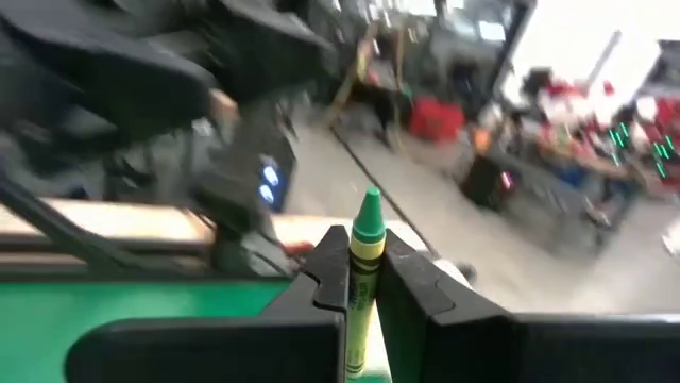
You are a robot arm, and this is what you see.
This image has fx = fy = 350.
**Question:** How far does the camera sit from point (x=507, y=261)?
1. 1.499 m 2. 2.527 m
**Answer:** 2

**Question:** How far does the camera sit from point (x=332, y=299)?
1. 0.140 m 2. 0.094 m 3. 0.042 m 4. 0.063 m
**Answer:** 4

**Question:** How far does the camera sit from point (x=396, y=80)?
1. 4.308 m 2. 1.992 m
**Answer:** 1

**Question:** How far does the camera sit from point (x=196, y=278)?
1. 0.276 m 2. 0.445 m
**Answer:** 2

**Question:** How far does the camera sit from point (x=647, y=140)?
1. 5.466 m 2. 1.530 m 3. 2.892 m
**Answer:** 3

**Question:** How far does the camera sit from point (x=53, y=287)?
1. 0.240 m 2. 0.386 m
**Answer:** 2

